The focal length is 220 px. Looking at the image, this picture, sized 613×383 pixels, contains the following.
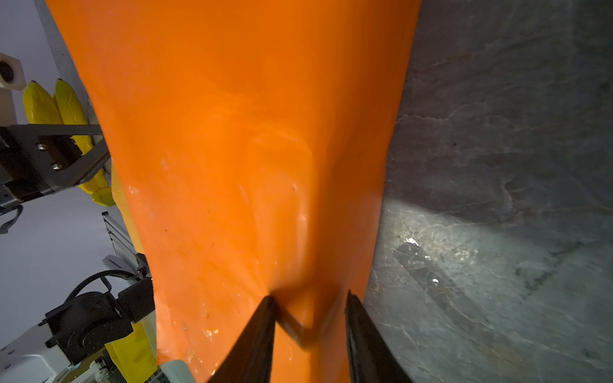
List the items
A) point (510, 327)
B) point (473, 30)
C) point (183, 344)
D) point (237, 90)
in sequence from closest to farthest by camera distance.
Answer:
point (237, 90), point (473, 30), point (510, 327), point (183, 344)

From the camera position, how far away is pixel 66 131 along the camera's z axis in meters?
0.234

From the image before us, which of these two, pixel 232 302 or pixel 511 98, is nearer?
pixel 511 98

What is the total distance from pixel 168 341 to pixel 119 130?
0.561ft

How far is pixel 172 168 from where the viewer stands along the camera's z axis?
96 millimetres

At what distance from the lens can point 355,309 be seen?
0.271 feet

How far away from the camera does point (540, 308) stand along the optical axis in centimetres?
10.3

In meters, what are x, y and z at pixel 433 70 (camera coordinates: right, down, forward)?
(0.058, -0.052, 0.097)

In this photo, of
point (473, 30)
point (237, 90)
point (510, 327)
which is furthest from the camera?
point (510, 327)

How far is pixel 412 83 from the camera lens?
103 millimetres

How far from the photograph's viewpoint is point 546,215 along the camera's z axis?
0.091 m

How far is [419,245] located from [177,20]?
0.471 ft

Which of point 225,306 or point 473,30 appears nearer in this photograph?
point 473,30

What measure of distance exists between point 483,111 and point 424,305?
0.359 ft

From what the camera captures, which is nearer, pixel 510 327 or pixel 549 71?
pixel 549 71

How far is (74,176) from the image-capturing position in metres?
0.239

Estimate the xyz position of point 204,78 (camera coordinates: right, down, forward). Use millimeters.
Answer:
(-32, -33, 67)

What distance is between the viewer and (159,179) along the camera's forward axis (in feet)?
0.352

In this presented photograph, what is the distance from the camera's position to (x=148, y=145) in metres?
0.096

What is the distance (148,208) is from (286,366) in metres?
0.108

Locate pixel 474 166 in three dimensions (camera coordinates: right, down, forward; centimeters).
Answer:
(7.9, -1.1, 9.9)

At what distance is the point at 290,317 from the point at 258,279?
0.069 feet

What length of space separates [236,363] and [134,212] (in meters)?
0.121
